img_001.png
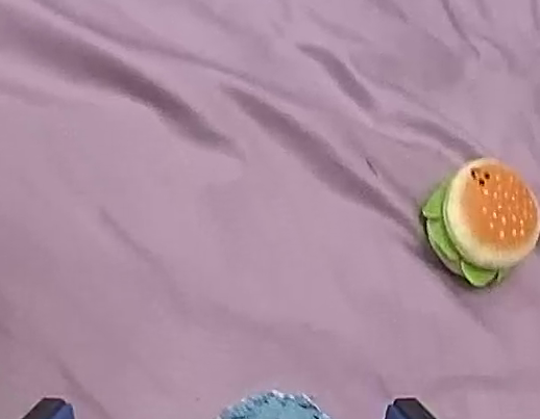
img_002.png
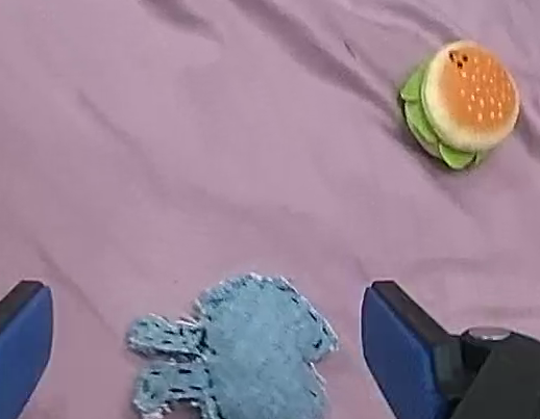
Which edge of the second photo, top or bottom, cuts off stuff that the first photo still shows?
top

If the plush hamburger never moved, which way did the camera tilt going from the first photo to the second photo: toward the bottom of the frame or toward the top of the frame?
toward the bottom of the frame

